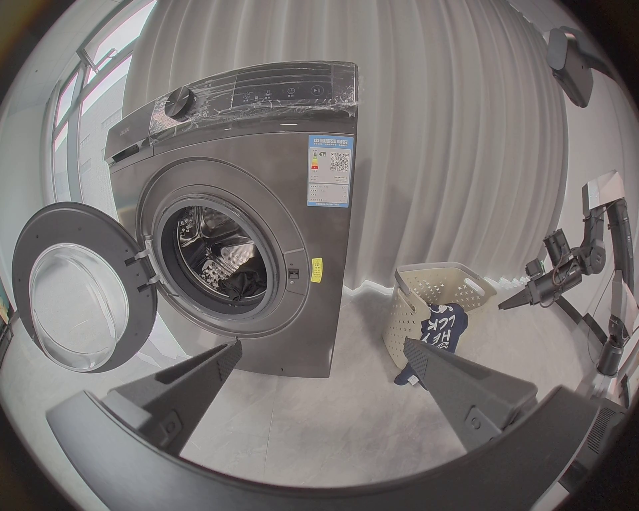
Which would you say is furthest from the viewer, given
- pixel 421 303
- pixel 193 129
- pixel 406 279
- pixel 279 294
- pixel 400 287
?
pixel 406 279

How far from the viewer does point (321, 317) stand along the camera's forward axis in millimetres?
382

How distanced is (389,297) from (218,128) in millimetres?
1054

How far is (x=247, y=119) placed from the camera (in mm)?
204

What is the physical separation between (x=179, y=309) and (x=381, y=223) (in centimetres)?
96.7

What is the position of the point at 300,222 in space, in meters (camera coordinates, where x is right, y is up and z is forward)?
(-0.032, 0.054, 0.284)

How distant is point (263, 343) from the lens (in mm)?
441

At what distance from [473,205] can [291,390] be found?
4.224 feet

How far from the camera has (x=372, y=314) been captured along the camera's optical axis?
84.8 cm

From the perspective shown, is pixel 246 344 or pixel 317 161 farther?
pixel 246 344

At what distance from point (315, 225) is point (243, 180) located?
0.141 meters

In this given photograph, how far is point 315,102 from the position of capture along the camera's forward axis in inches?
7.45

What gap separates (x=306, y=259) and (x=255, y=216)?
0.121m

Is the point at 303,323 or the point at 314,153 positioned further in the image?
the point at 303,323

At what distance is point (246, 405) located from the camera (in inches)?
17.02

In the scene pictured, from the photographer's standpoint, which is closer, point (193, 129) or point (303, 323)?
point (193, 129)

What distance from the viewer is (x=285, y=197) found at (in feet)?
0.867

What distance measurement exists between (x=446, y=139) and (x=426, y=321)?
0.852 meters

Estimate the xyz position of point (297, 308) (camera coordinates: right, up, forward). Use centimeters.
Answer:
(-4.9, -12.1, 37.6)

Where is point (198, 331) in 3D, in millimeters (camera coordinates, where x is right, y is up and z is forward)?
(-380, -241, 446)

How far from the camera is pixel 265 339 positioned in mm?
430

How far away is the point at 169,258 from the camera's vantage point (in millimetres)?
359

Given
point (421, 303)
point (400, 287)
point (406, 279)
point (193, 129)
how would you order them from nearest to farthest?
point (193, 129), point (421, 303), point (400, 287), point (406, 279)
